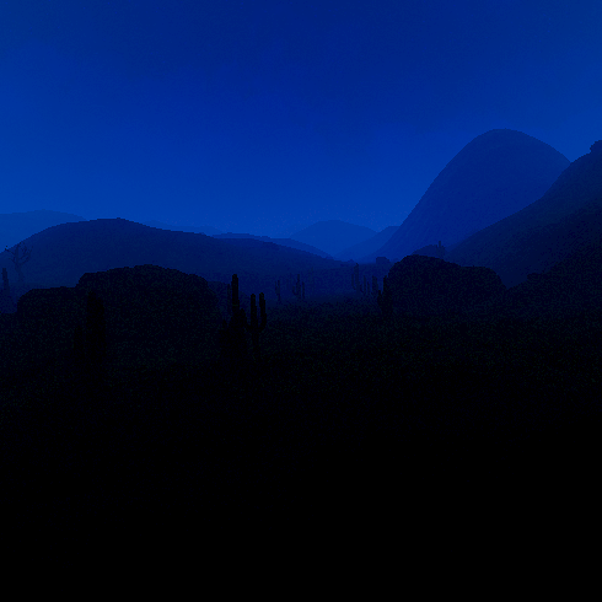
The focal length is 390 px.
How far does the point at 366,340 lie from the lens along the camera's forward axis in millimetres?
20646

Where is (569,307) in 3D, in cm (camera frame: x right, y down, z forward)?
(1807, 46, 2532)

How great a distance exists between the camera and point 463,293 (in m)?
34.0

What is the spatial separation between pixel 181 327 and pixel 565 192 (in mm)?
73291

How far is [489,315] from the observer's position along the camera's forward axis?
26842 mm

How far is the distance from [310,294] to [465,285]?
4009 cm

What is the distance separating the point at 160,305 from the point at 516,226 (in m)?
61.7

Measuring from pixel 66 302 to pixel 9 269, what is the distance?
197 ft

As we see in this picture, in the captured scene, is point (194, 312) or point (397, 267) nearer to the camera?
point (194, 312)

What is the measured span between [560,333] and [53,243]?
89.8 m

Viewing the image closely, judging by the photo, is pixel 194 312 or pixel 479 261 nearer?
pixel 194 312

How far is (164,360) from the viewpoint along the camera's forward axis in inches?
756

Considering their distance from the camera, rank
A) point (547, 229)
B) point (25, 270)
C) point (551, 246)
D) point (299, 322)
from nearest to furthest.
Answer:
point (299, 322), point (551, 246), point (547, 229), point (25, 270)

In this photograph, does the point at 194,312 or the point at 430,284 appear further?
the point at 430,284

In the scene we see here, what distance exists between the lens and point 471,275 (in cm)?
3418

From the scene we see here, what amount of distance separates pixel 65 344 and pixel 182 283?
10384 millimetres

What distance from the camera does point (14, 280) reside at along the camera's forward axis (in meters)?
66.8

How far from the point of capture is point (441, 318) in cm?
2640

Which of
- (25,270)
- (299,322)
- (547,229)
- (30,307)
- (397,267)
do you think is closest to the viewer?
(30,307)

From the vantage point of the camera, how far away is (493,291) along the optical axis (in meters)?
33.7

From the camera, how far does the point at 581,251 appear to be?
112 feet

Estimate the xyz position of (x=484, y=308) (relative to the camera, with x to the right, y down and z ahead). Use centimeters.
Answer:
(1471, 64, 3054)

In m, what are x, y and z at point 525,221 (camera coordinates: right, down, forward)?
(38.20, -13.47, 64.08)
